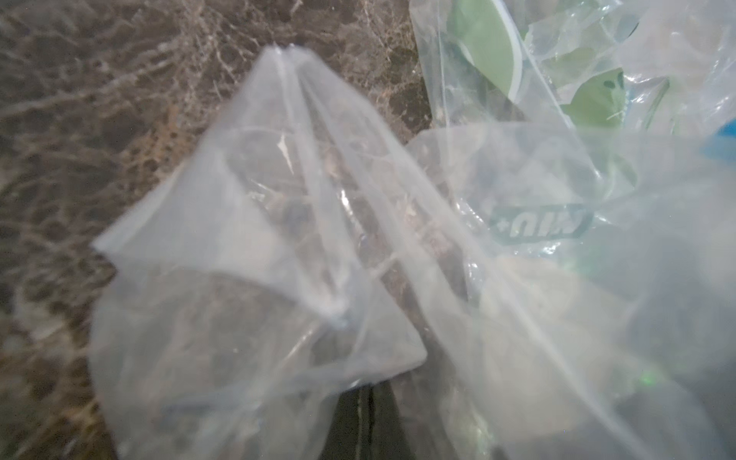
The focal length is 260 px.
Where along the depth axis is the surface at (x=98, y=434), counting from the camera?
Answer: 6.4 centimetres
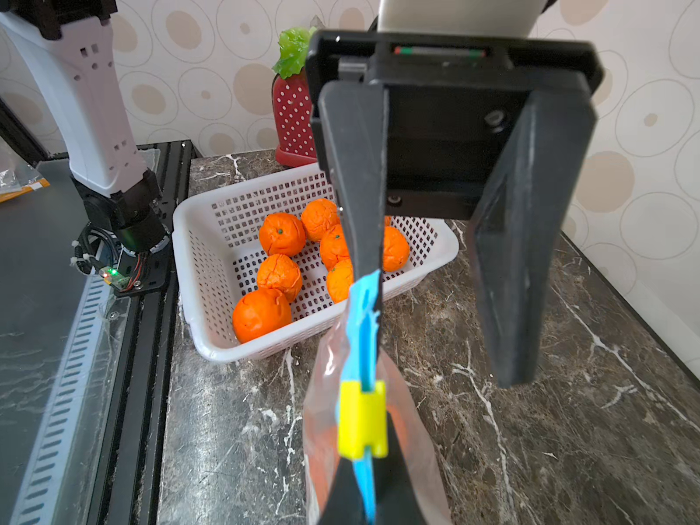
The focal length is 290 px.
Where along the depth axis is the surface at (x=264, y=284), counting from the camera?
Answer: 41.9 centimetres
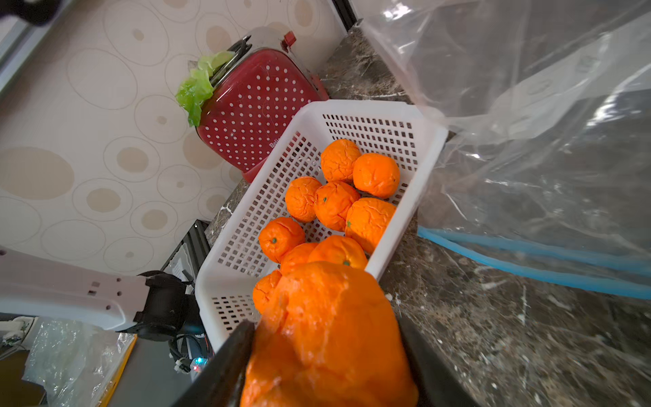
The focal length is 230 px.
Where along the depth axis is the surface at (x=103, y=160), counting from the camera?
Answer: 50.8 centimetres
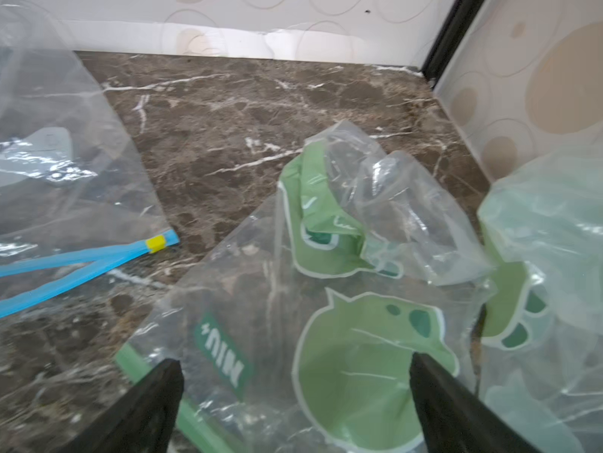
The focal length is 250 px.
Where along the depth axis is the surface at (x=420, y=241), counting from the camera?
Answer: 18.8 centimetres
